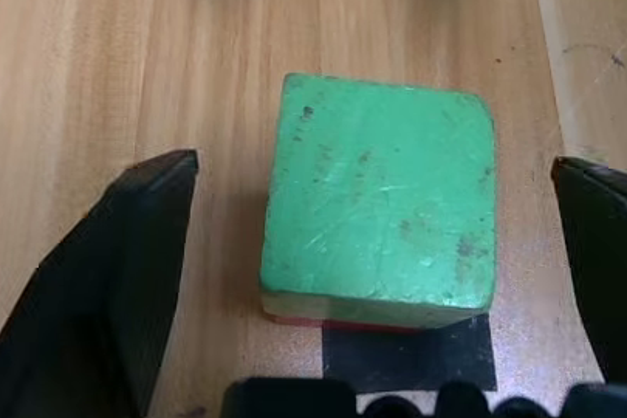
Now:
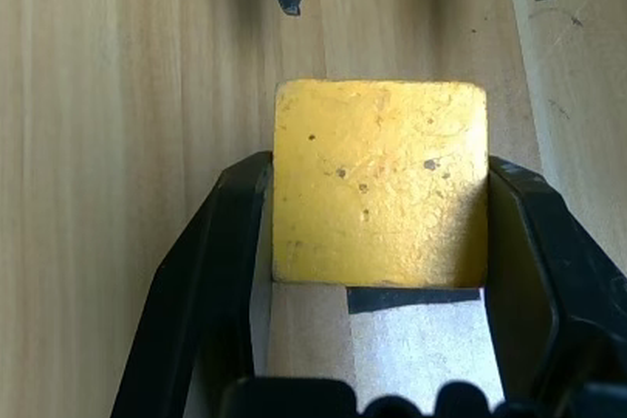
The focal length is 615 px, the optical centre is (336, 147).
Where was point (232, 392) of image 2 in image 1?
on the gripper
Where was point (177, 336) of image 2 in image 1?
on the gripper
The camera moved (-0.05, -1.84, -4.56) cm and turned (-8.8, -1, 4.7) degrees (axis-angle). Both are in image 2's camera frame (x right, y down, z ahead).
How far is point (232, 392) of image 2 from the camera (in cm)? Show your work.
Match in image 1: it moves with the camera, so can't triangulate
Depth by eye ≈ 6.4 cm
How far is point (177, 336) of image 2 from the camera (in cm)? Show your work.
Match in image 1: it moves with the camera, so can't triangulate
Depth by eye ≈ 7.5 cm
